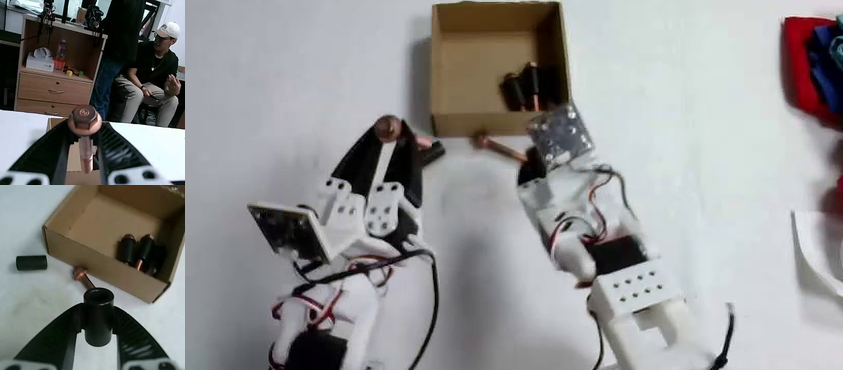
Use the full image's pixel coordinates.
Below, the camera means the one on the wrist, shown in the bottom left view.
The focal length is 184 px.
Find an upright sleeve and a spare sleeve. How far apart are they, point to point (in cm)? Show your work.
Upright sleeve: at (99, 329), depth ≈ 12.9 cm
Spare sleeve: at (31, 263), depth ≈ 22.6 cm
Difference in the image plane ≈ 10.3 cm
Depth difference = 22.6 − 12.9 = 9.7 cm
Distance = √(difference in the image plane² + depth difference²) = √(10.3² + 9.7²) = 14.1 cm
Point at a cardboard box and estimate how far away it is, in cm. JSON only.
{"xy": [92, 255], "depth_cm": 21.0}
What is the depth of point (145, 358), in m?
0.08
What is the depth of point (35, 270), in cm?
23.7
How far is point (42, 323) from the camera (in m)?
0.21
